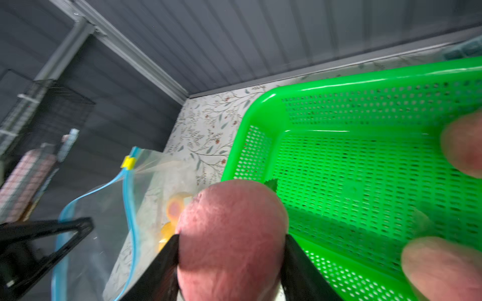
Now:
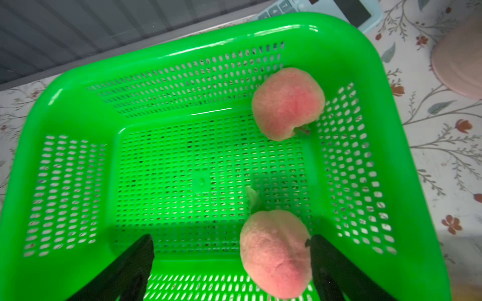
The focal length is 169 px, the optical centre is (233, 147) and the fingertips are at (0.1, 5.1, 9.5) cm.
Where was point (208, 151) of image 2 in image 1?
[365, 166]
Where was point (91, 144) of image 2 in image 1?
[265, 137]
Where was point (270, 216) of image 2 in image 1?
[455, 245]
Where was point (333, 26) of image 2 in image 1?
out of view
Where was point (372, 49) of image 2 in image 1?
out of view
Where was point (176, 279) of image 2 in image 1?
[315, 257]
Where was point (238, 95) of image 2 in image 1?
[410, 122]
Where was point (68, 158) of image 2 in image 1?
[255, 142]
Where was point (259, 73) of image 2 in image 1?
[451, 105]
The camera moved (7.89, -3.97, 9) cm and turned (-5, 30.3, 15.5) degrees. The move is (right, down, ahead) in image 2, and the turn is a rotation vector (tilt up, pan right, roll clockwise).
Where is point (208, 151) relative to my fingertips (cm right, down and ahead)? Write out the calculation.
In image 1: (365, 166)
Lens distortion: small
With the camera's turn undone = (365, 166) rotated by (5, -30.3, -15.5) degrees = (255, 131)
Shift in x = 255 - 208 = 47 px
Pixels from centre = 255 - 233 = 22 px
Depth = (focal length * move right - pixels from centre * move ahead) / shift = (169 * 7.89 - 22 * 9) / 47 = (1333.41 - 198) / 47 = 1135.41 / 47 = 24.2 cm
Right of the camera = (x - centre x) * depth / focal length = (208 - 233) * 24.2 / 169 = -3.6 cm
Down from the camera = (y - centre y) * depth / focal length = (151 - 147) * 24.2 / 169 = 0.6 cm
Offset = (right, down, depth) - fingertips = (-3.6, 0.6, 24.2) - (0.1, 5.1, 9.5) = (-3.7, -4.5, 14.7) cm
Between the fingers? no
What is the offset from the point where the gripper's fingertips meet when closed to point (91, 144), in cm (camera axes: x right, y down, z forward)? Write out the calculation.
In image 1: (265, 137)
Lens distortion: small
With the camera's turn undone = (265, 137) rotated by (5, -30.3, -15.5) degrees = (167, 125)
Shift in x = 167 - 91 = 76 px
Pixels from centre = 167 - 233 = -66 px
Depth = (focal length * move right - pixels from centre * move ahead) / shift = (169 * 7.89 - (-66) * 9) / 76 = (1333.41 - (-594)) / 76 = 1927.41 / 76 = 25.4 cm
Right of the camera: about -21.5 cm
Down from the camera: about -0.4 cm
Offset = (right, down, depth) - fingertips = (-21.5, -0.4, 25.4) - (0.1, 5.1, 9.5) = (-21.6, -5.5, 15.9) cm
Between the fingers? no
